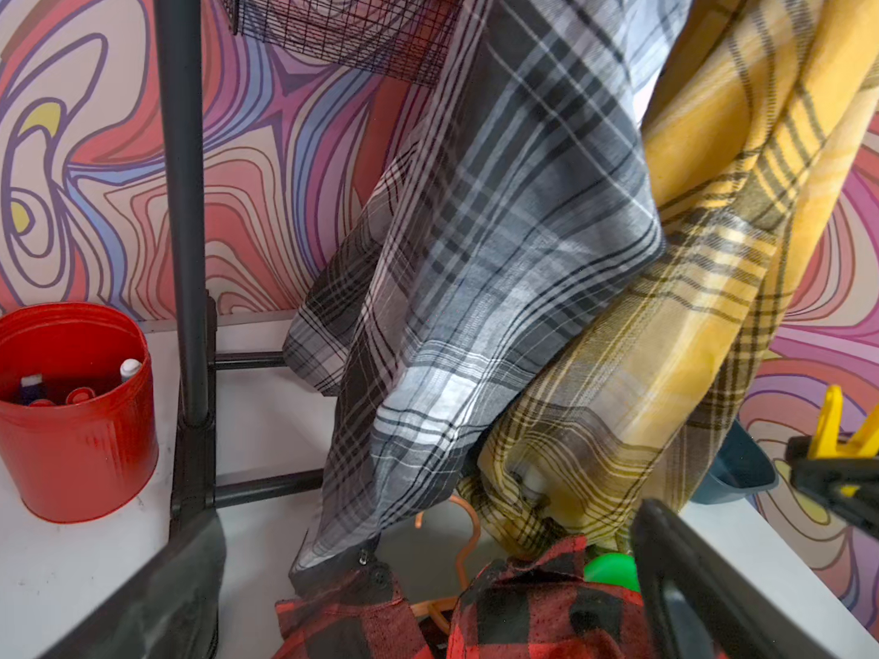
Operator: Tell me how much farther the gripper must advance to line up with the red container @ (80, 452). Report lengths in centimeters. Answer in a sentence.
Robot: Depth-wise, along the approach, the red container lies in front of the fingers by 16.4 cm.
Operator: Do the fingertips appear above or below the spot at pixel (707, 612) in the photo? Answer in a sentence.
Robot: The fingertips appear above the spot at pixel (707, 612) in the photo.
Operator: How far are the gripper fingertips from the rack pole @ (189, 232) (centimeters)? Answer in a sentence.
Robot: The distance separating the rack pole @ (189, 232) from the fingertips is 26.2 cm.
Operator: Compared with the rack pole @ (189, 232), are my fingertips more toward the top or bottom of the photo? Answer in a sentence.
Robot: The fingertips are closer to the bottom edge than the rack pole @ (189, 232).
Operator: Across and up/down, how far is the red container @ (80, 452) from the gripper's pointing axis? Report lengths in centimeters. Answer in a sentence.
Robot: Aligning the claw with the red container @ (80, 452) in the end effector's frame takes 25.0 cm left and 14.3 cm down.
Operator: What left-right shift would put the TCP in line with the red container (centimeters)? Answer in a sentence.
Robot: In the left-right direction, the red container is displaced from the claw by 25.0 cm left.
